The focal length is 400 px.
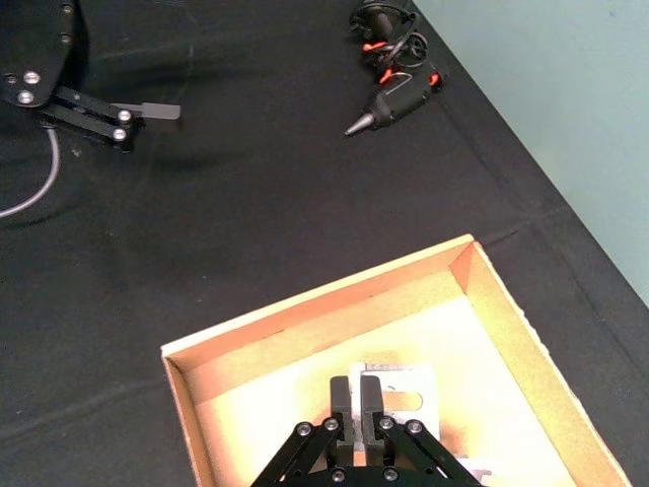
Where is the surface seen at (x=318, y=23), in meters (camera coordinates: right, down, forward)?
(-0.004, -0.224, 0.403)

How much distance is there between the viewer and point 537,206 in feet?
1.098

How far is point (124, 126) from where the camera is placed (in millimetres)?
202

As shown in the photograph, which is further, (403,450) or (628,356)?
(628,356)

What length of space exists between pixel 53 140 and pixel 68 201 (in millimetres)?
53

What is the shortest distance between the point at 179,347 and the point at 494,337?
0.201m

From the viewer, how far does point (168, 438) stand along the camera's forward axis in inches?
8.71

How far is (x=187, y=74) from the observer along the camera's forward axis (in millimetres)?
346

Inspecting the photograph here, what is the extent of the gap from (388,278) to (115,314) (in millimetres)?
173

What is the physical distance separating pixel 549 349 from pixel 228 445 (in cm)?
22.3

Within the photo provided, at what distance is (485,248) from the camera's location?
1.016 ft

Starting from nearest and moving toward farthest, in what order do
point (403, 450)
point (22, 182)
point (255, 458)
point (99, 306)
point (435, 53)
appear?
1. point (403, 450)
2. point (255, 458)
3. point (99, 306)
4. point (22, 182)
5. point (435, 53)

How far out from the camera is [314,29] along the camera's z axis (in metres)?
0.398

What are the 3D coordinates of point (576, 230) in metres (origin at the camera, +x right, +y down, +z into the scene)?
(0.209, -0.011, 0.328)

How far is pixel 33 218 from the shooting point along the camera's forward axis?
0.267 m

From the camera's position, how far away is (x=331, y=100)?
35.7cm

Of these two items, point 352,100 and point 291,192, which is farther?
point 352,100

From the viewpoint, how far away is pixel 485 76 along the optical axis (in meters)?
0.743

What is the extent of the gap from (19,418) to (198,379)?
9.4 cm

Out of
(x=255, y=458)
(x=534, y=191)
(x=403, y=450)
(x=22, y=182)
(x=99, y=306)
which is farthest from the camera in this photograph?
(x=534, y=191)

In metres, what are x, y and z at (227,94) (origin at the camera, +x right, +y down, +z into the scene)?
(-0.082, -0.128, 0.342)

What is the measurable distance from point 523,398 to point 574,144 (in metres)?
0.509

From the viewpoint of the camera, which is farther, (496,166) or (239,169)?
(496,166)
